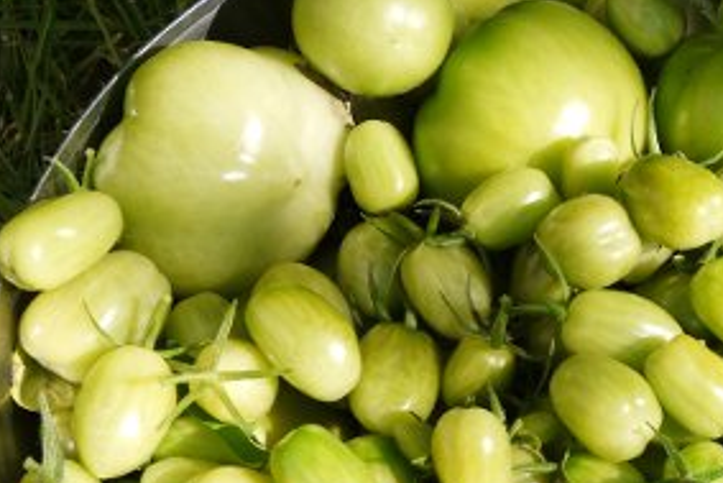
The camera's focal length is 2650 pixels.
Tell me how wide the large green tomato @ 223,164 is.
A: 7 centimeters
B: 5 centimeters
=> A
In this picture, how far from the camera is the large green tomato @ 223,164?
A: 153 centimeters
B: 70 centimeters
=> B
